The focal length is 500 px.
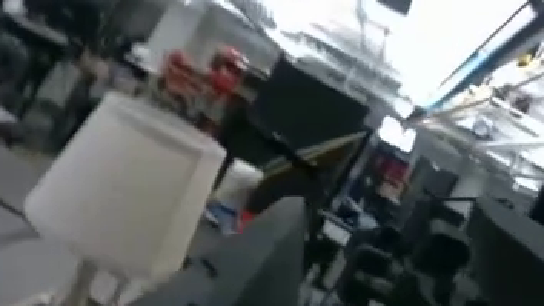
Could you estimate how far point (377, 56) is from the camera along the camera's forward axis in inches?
168.17

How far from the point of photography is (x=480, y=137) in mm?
4167

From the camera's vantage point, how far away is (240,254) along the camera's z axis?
3.10 inches

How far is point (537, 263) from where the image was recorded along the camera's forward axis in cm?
7.2

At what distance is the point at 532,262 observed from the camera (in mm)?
74

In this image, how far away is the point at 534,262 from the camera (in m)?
0.073

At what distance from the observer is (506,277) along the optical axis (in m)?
0.083

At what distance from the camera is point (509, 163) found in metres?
4.185

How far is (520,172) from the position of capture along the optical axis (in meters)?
4.193
